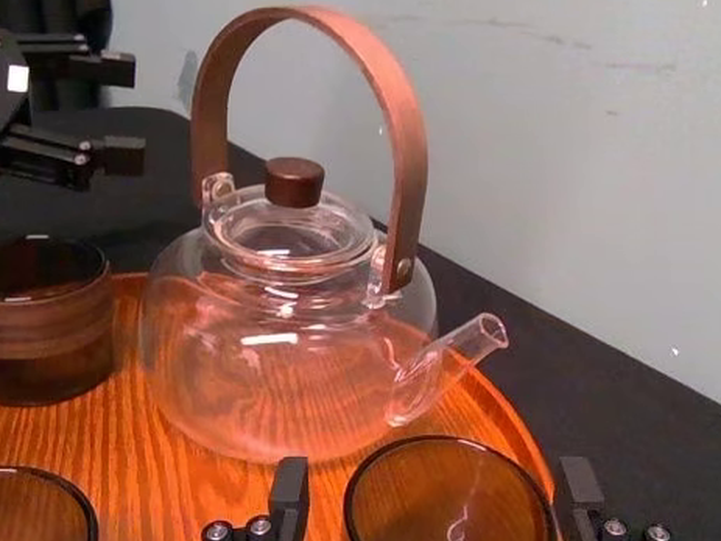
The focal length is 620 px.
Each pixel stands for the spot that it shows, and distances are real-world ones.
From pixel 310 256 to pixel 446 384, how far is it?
7.8 centimetres

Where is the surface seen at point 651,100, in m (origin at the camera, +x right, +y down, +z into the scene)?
(0.172, -0.101, 0.351)

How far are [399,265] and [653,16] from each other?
22.9 cm

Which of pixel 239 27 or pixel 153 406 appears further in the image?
pixel 153 406

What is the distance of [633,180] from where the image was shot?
0.369m

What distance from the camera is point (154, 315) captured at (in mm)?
274

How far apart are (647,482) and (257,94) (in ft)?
1.769

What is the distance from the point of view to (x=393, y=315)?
0.261 m

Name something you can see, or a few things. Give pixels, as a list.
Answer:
- glass (446, 532)

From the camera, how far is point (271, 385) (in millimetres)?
251

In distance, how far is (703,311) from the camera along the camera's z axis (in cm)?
35.1

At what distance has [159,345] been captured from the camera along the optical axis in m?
0.271

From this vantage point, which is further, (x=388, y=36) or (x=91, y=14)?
(x=91, y=14)

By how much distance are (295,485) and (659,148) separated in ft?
0.987

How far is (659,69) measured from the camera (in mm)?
344

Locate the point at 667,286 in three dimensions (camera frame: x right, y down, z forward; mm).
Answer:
(190, 10, 365)

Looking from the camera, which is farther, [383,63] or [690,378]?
[690,378]

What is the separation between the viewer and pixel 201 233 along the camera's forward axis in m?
0.296
